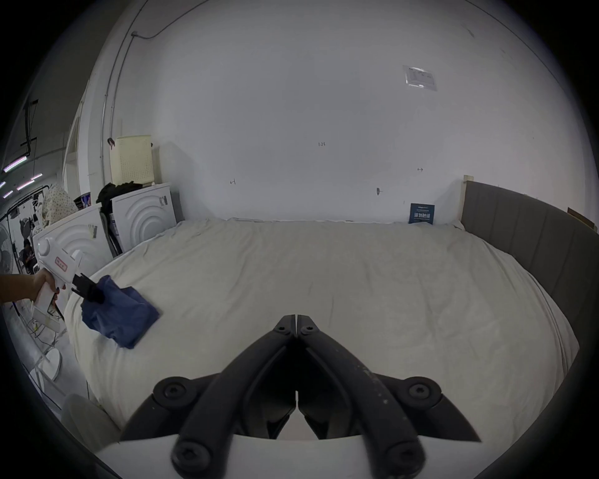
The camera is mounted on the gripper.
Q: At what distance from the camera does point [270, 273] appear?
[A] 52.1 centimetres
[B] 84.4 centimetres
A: A
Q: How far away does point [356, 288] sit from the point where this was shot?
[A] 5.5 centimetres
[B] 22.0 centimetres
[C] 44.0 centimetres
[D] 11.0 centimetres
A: C
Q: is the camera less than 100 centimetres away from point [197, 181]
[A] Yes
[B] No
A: B
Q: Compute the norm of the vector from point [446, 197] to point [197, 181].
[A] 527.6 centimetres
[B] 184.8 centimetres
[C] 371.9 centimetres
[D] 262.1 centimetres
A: B
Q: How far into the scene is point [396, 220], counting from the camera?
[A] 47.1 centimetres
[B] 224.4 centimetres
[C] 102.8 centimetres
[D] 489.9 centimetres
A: C
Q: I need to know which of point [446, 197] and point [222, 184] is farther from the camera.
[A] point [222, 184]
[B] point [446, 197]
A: A
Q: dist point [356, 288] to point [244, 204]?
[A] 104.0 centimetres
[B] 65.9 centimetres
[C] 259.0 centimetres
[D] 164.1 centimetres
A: A
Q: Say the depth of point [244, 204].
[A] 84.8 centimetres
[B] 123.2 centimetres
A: B
